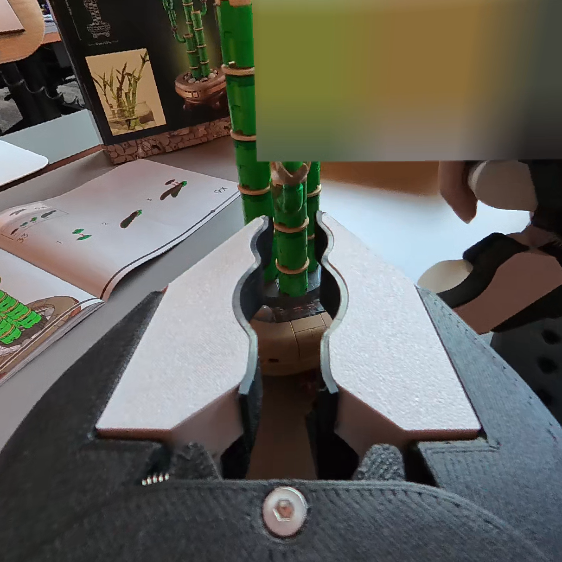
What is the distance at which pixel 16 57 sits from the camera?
1.268 feet

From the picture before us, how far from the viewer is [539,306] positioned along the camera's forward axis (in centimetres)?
16.4

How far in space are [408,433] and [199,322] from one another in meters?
0.049

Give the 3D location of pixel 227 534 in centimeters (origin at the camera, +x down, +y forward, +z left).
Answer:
(3.2, 5.1, 0.7)

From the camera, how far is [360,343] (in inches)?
3.17

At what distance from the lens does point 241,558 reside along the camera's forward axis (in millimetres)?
49

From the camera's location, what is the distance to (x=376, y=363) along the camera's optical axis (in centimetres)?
7.6

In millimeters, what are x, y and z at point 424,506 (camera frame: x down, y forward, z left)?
(30, 52, -20)

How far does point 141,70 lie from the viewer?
16.13 inches

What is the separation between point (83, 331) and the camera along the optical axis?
0.267m

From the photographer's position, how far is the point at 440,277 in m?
0.204

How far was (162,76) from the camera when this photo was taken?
0.424 m

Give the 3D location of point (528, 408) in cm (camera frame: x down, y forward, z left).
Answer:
(2.2, 6.7, -4.4)

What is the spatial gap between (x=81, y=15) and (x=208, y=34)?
5.20 inches
